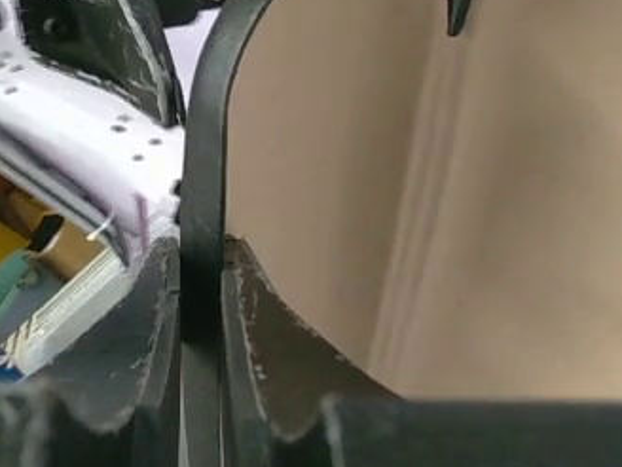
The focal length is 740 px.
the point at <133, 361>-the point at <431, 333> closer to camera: The point at <133, 361>.
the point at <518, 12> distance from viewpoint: 0.15 m.
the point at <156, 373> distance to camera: 0.08 m.
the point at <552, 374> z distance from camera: 0.19 m.
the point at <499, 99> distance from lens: 0.16 m.
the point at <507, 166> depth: 0.17 m.
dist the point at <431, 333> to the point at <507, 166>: 0.05 m.
